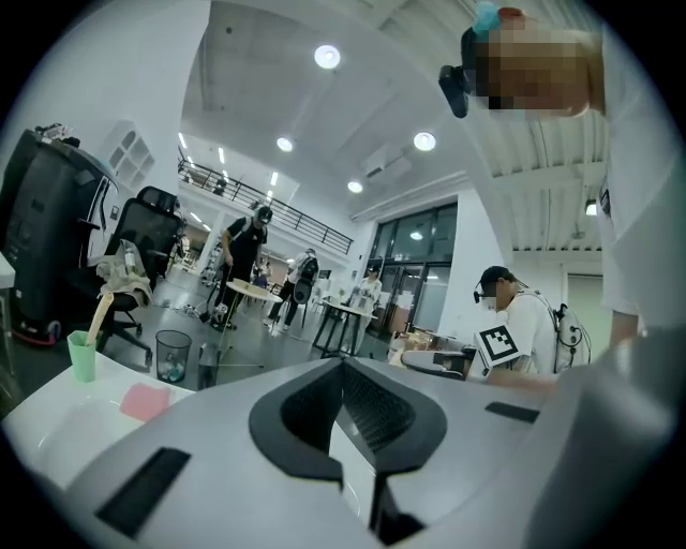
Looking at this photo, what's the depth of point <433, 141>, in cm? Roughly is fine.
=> 305 centimeters
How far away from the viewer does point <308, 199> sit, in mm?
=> 6658 millimeters
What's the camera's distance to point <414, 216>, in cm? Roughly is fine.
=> 556 centimeters
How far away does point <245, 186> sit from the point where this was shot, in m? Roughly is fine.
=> 5.37 meters
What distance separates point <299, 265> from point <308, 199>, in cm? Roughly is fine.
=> 508 centimeters
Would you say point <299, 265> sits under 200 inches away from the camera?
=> yes
